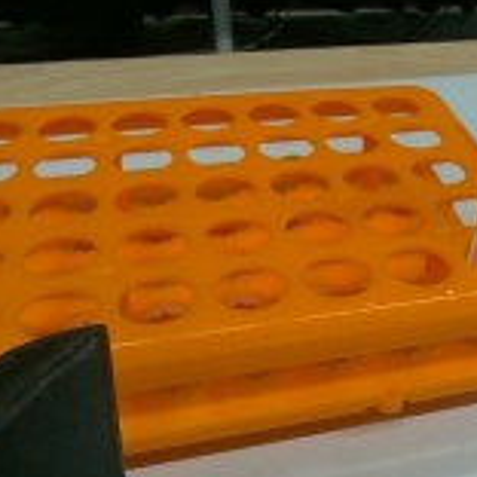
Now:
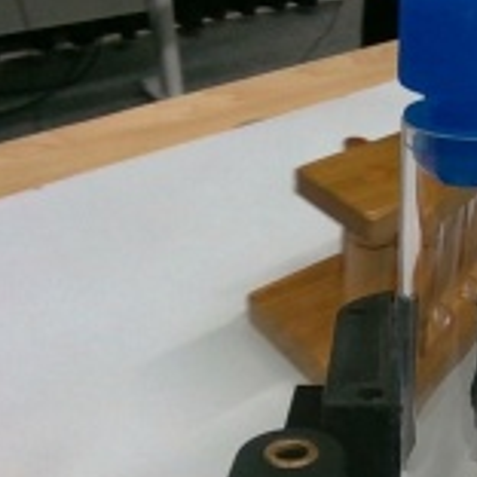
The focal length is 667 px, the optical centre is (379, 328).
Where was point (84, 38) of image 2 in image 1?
[432, 5]
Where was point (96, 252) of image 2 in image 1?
out of view
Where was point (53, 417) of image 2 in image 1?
out of view
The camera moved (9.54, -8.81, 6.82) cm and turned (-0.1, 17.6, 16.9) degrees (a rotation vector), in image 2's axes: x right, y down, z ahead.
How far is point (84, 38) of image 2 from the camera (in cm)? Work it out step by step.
In image 1: (432, 5)
Lens distortion: small
Corrected for the turn = (432, 5) rotated by (0.1, -17.6, -16.9) degrees = (124, 18)
Shift in x = 124 - 84 = 40 px
Pixels from centre = 124 - 379 = -255 px
Depth = (focal length * move right - pixels from centre * move ahead) / shift = (667 * 9.54 - (-255) * 6.82) / 40 = (6363.18 - (-1739.1)) / 40 = 8102.28 / 40 = 202.6 cm
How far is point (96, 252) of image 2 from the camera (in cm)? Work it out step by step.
In image 1: out of view, so can't triangulate
Estimated depth ~ 30.0 cm
